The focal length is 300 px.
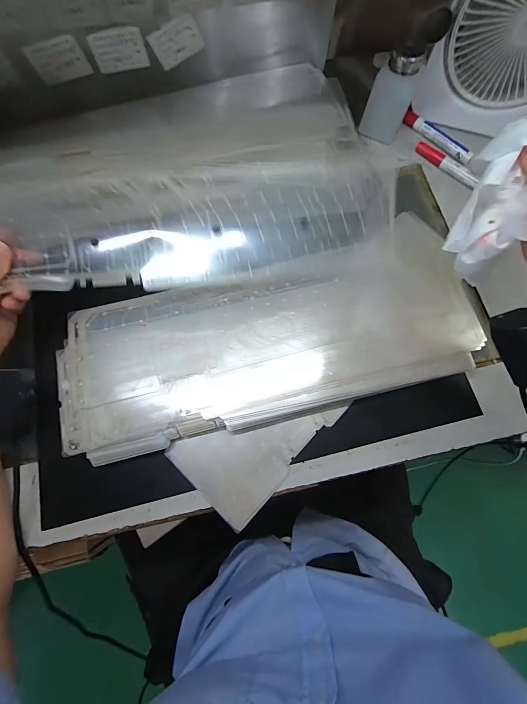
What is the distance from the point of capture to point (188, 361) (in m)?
0.318

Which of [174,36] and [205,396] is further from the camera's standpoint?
[174,36]

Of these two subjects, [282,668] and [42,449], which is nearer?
[282,668]

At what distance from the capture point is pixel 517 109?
40.5 centimetres

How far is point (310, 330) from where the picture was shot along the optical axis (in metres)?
0.326

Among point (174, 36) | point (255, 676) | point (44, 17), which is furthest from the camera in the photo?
point (174, 36)

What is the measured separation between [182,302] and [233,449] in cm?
17.2

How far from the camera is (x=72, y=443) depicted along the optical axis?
0.298 meters

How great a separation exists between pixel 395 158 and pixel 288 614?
1.984 ft

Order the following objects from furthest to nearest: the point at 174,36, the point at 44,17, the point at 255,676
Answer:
the point at 174,36, the point at 44,17, the point at 255,676

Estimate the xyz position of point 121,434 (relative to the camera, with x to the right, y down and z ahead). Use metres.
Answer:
(-0.143, 0.082, 0.304)

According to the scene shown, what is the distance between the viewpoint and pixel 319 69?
40.7 cm

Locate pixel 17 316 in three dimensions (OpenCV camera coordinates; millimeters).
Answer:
(-265, -38, 324)

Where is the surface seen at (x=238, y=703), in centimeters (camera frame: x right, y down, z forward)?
(-1.7, 24.6, 21.5)

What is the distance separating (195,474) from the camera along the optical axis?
312 millimetres

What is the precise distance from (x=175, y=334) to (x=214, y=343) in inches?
1.80

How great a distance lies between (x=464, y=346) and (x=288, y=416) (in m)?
0.207

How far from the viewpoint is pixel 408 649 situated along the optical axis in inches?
10.31

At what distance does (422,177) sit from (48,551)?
121.3 centimetres

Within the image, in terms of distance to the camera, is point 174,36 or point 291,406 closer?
point 291,406

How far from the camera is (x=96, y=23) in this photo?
322 mm

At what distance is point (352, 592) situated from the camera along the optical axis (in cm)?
33.7

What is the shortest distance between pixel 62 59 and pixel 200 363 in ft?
1.255
